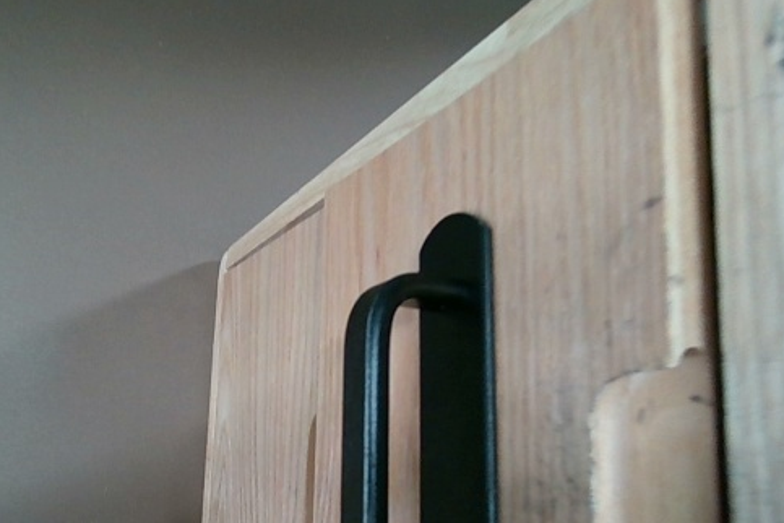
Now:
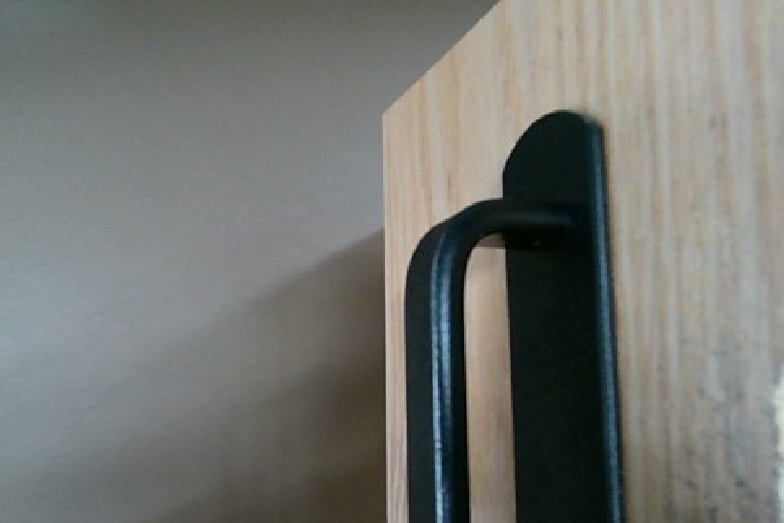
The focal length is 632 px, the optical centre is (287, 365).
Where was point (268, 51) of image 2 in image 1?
[81, 88]
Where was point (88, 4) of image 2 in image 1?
out of view
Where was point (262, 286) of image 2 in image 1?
[57, 315]
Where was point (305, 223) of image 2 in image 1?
[109, 256]
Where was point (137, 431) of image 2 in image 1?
out of view
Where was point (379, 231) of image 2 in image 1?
[184, 269]
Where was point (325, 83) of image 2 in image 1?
[138, 124]
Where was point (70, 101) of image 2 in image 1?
out of view
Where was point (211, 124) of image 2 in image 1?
[14, 152]
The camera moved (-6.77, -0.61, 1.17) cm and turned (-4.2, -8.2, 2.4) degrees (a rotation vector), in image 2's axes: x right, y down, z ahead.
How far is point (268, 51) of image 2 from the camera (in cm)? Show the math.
Match in image 1: (81, 88)
Lens distortion: small
With the camera's turn undone = (81, 88) rotated by (4.2, 8.2, -2.4) degrees = (160, 50)
Parallax in x = 160 - 268 = -108 px
Pixels from centre = 160 - 287 = -127 px
Depth = (focal length * move right - pixels from centre * move ahead) / parallax = (632 * (-6.77) - (-127) * 1.17) / (-108) = (-4278.64 - (-148.59)) / (-108) = -4130.05 / (-108) = 38.2 cm
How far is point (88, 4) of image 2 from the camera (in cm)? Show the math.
Match in image 1: out of view, so can't triangulate
Estimated depth ≈ 34.5 cm
